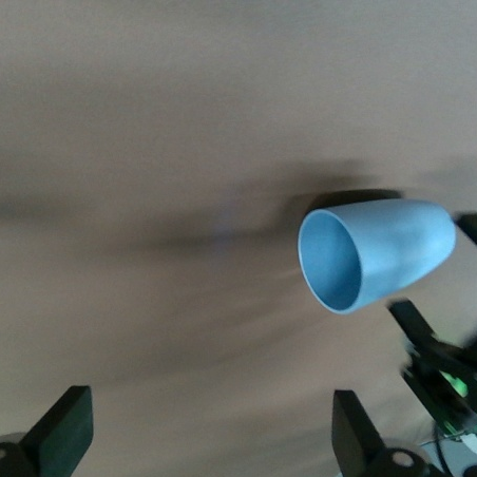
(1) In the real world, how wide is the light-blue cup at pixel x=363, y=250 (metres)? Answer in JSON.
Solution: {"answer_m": 0.067}
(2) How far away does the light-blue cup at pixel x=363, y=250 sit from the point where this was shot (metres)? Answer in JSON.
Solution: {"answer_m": 0.255}
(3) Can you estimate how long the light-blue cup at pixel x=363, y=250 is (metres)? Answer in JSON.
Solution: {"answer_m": 0.117}
